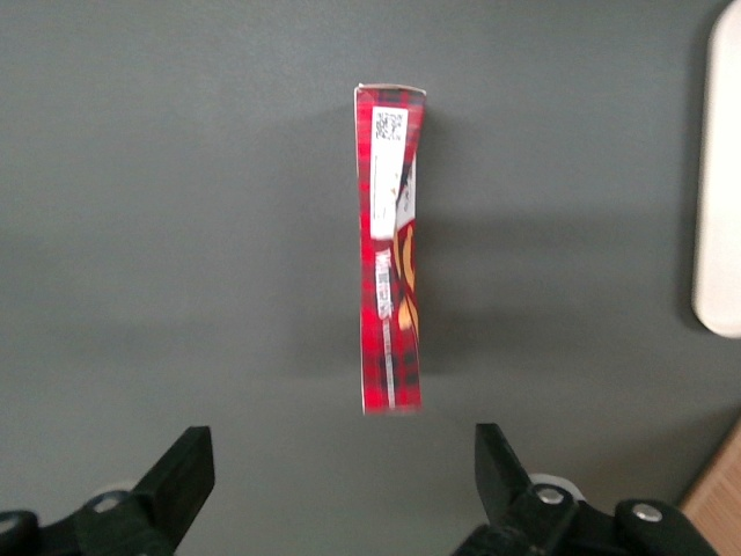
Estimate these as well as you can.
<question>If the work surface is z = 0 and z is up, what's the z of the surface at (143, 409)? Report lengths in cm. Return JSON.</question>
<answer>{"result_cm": 0.0}</answer>
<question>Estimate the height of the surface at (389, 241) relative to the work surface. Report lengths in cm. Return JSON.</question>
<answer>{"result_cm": 10.5}</answer>
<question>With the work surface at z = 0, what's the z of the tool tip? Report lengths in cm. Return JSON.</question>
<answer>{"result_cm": 22.8}</answer>
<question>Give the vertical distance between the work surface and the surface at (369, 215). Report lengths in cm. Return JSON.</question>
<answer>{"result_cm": 10.1}</answer>
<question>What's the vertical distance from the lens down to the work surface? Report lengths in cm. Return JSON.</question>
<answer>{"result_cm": 36.7}</answer>
